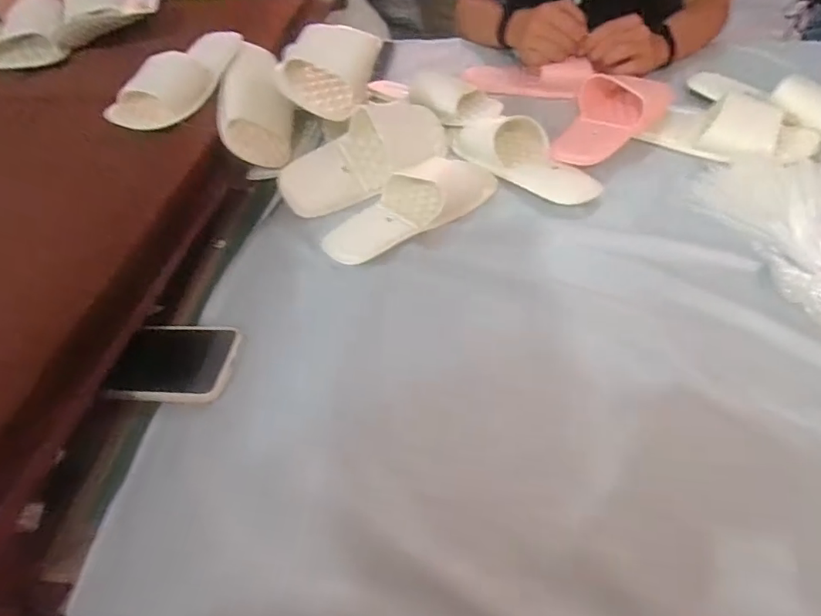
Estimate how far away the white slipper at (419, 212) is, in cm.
60.8
